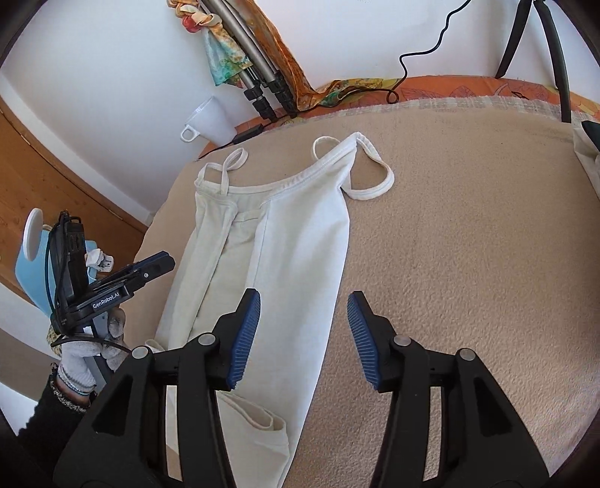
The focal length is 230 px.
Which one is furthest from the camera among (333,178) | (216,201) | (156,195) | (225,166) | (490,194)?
(156,195)

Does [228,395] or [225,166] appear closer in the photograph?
[228,395]

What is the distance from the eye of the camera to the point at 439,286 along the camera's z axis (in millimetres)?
123

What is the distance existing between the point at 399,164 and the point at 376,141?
0.043 meters

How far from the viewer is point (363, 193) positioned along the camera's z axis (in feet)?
0.588

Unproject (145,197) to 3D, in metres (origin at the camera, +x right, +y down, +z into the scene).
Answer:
(-0.964, -0.236, 1.178)

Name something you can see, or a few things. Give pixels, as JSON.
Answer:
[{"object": "blue chair", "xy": [34, 270]}]

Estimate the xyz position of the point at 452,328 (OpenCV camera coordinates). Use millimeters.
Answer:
(88, 54, 106)

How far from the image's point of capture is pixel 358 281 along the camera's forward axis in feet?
0.503

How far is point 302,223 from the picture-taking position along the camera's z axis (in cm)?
18.9

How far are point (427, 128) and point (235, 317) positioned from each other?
0.744 ft

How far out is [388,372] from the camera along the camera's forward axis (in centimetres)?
6.4

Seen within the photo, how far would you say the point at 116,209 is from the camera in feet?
3.951

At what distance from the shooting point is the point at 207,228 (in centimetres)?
25.2

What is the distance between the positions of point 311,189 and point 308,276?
77 millimetres

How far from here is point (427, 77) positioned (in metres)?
0.237

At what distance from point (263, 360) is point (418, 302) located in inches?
4.47

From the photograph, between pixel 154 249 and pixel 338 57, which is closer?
pixel 338 57
